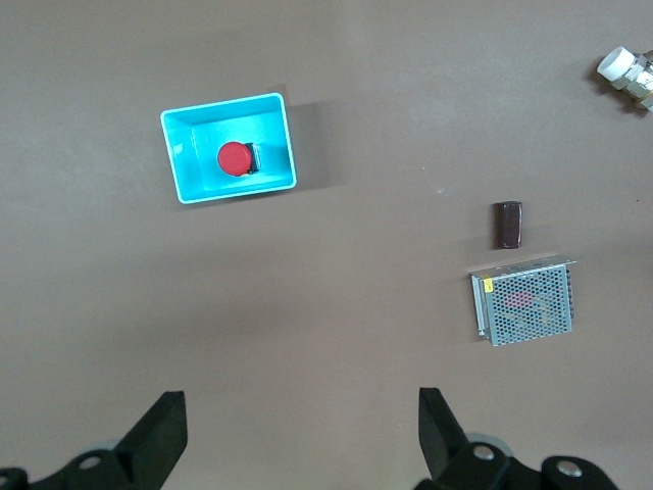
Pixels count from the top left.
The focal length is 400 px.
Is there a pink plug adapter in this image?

Nope

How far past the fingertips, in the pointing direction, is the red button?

29.9 cm

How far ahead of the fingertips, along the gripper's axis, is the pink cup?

Not in view

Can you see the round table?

Nope

